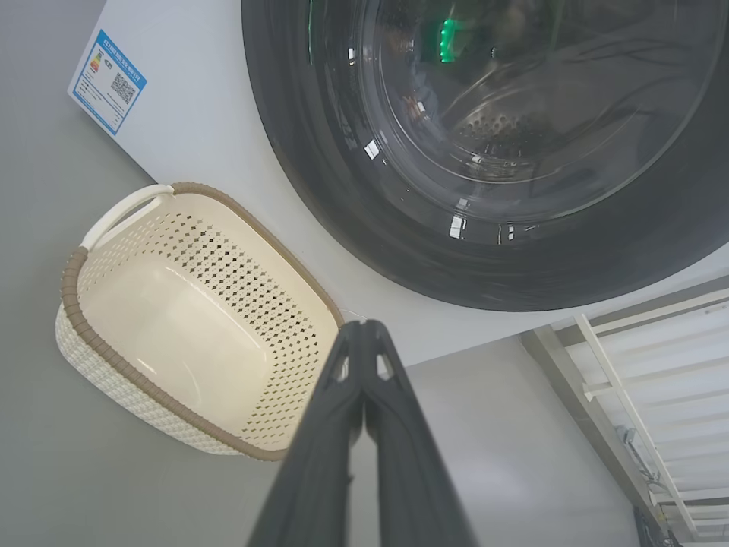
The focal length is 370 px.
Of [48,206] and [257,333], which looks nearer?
[48,206]

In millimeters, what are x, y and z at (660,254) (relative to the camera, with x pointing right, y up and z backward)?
(268, 17, -321)

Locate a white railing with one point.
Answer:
(723, 379)

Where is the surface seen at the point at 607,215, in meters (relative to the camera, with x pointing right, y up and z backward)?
(0.223, 0.053, -0.329)

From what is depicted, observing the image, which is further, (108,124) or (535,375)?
(535,375)

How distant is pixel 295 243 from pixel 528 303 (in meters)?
0.293

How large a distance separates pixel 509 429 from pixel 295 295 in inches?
34.31

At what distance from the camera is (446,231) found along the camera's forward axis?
15.17 inches

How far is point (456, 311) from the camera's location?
48.6cm

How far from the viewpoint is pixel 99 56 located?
39.7 centimetres

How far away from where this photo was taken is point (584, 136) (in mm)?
323

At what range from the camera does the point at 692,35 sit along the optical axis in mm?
247

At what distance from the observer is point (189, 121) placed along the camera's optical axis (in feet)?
1.368

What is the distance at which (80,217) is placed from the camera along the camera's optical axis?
42.8 cm

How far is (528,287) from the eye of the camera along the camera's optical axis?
14.98 inches

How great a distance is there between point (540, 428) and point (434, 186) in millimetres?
1191

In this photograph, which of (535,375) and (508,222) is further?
(535,375)

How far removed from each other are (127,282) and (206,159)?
17.3cm
